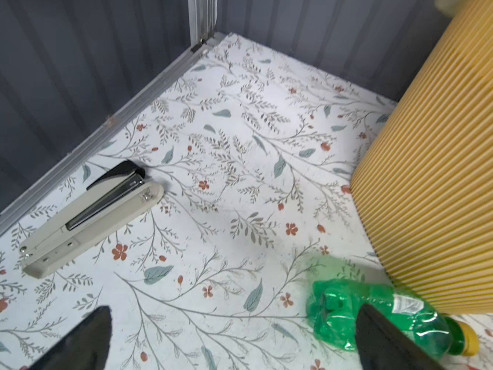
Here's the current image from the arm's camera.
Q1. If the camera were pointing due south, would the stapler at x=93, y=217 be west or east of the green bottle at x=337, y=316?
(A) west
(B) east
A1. B

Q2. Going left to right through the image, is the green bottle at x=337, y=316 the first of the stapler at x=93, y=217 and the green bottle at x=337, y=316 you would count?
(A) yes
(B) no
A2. B

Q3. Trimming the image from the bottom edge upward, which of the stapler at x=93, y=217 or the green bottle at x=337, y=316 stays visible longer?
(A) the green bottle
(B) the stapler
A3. B

